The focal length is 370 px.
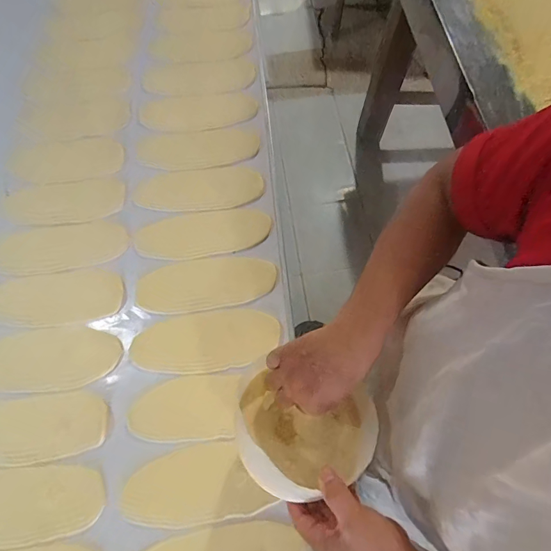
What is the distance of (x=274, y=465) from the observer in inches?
17.94

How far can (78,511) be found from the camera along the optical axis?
1.816 feet

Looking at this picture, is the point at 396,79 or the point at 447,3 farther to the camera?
the point at 396,79

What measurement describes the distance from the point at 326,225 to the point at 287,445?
4.164ft

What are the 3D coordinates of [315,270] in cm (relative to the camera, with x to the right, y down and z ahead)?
(17.9, -2.8, 158.3)

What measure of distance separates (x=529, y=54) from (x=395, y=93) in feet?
2.349

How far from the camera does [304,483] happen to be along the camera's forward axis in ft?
1.476

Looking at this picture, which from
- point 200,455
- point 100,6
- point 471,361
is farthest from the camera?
point 100,6

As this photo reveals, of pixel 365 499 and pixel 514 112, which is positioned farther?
pixel 514 112

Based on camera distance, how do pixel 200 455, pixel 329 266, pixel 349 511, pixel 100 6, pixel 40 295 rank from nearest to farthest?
pixel 349 511
pixel 200 455
pixel 40 295
pixel 100 6
pixel 329 266

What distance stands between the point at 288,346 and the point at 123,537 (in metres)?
0.351

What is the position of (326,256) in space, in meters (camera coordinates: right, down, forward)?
(0.235, -0.090, 1.656)

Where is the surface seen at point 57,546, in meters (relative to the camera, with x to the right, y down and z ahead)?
(-0.276, 0.345, 0.544)

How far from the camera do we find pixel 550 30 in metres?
0.781

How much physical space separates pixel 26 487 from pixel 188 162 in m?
0.551

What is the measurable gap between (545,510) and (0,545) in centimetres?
64.6

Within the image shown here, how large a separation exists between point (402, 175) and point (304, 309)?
808mm

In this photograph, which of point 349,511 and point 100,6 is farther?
point 100,6

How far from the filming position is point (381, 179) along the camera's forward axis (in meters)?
1.696

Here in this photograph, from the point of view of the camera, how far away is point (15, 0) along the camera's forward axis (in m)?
0.895

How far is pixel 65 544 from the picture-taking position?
0.544m

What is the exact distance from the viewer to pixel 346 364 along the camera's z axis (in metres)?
0.396

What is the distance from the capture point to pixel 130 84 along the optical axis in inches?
30.51
